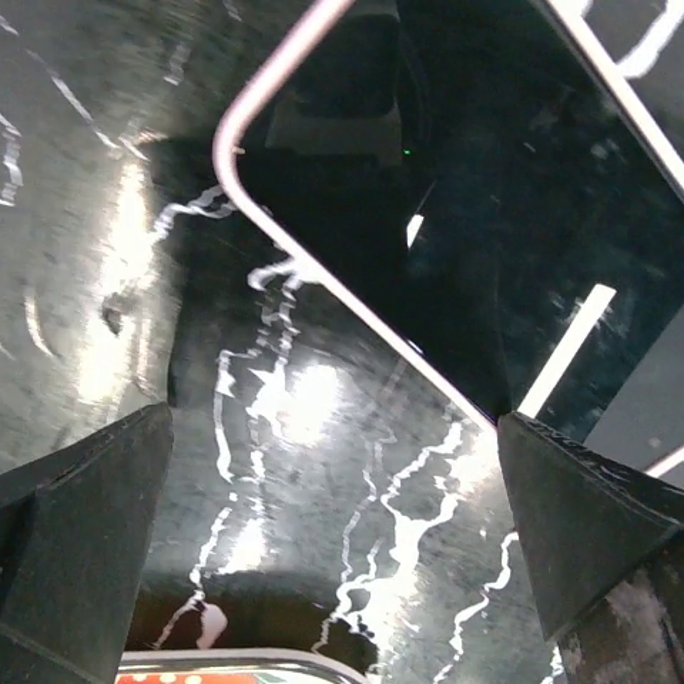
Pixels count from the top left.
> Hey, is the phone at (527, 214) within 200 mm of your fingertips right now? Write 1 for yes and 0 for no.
1
